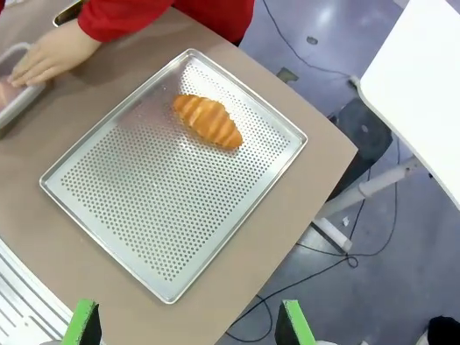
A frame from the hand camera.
Q1. After setting the jaws for the perforated metal tray at (145, 201) and then reaching for the croissant-shaped bread at (207, 119), is the jaw gap too narrow or too wide?
A1. too wide

Q2. Would the gripper need to open less wide for the croissant-shaped bread at (207, 119) than for the perforated metal tray at (145, 201)?
A2. yes

